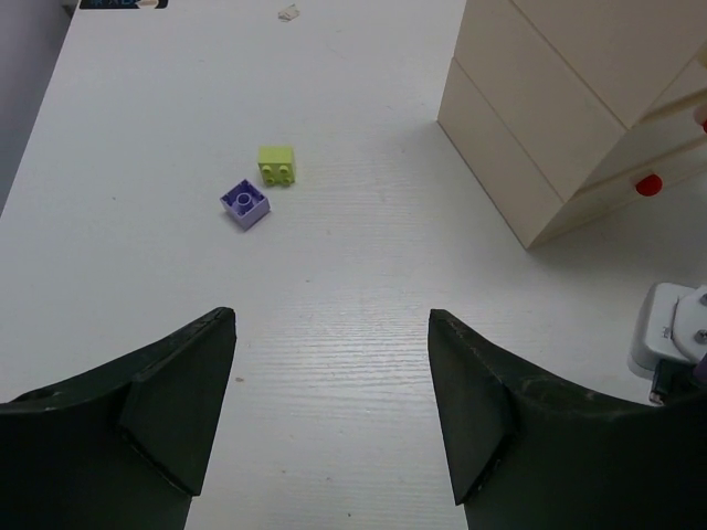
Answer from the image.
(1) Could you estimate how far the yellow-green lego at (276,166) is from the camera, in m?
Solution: 0.410 meters.
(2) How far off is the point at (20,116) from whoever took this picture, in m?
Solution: 0.501 meters.
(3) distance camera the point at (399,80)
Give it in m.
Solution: 0.484 meters.
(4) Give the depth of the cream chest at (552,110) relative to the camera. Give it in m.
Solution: 0.289 meters.
